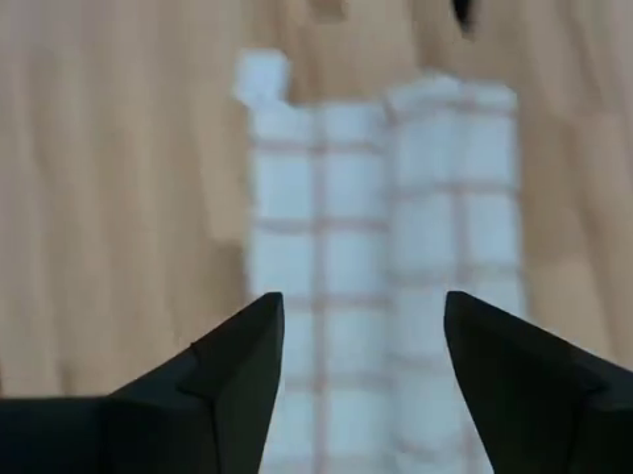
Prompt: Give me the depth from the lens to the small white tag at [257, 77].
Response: 32.6cm

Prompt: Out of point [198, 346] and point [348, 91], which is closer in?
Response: point [198, 346]

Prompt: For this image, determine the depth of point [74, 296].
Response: 32.9cm

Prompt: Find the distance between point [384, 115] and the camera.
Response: 31.4cm

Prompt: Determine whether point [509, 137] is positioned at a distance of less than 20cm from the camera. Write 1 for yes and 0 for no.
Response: 0

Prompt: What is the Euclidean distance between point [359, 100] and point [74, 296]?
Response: 26.2cm

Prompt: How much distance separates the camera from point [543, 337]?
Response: 7.7cm

